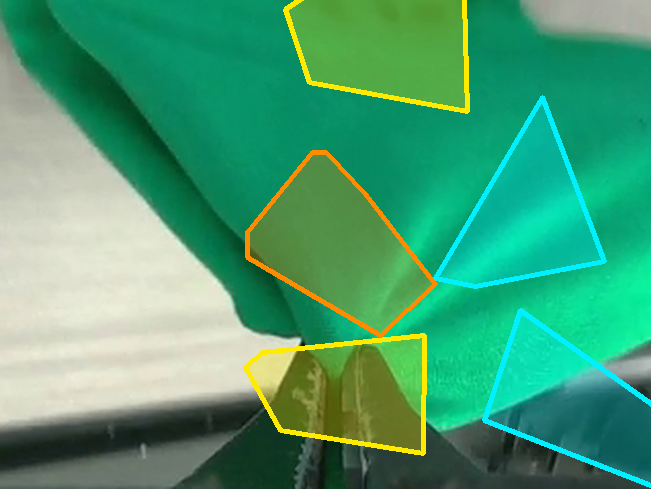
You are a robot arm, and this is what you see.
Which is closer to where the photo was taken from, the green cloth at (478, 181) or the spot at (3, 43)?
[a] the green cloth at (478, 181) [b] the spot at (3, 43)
a
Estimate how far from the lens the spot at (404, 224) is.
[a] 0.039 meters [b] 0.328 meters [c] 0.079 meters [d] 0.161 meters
d
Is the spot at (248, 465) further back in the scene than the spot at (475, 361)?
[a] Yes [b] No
b
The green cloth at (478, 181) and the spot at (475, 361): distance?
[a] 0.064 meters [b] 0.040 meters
b
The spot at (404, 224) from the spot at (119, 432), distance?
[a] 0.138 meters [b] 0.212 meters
b
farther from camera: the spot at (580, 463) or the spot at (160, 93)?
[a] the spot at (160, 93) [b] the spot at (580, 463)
b
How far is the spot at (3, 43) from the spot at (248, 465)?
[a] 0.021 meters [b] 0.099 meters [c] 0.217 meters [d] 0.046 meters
c
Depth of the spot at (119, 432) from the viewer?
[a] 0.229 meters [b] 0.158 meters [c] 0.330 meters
c
